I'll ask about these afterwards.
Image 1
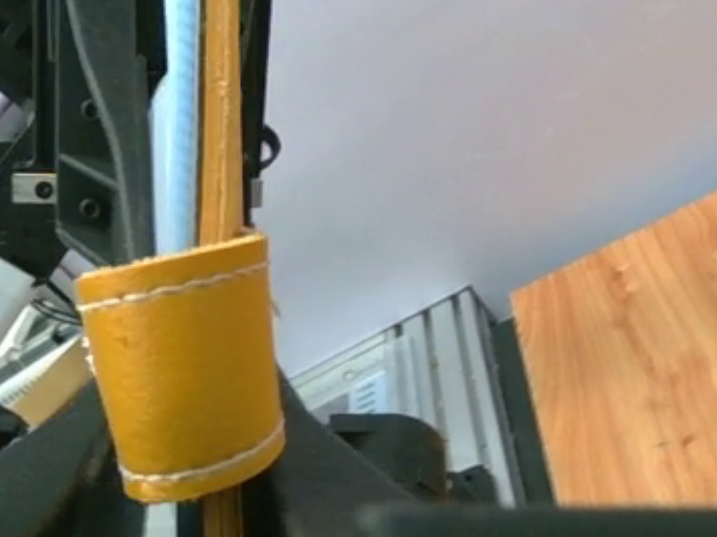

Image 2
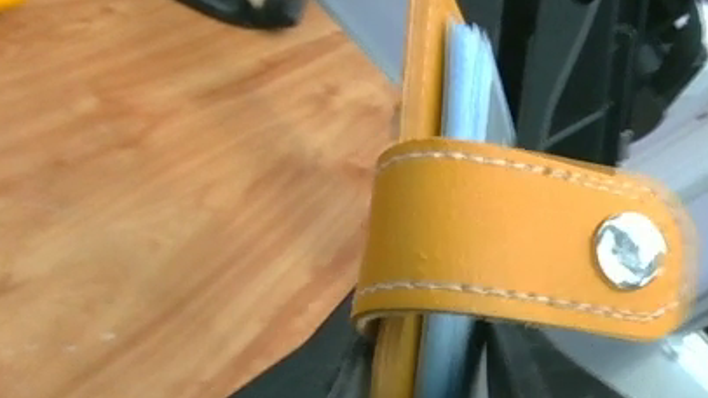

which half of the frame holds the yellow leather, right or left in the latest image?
right
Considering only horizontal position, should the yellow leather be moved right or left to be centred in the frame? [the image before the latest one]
right
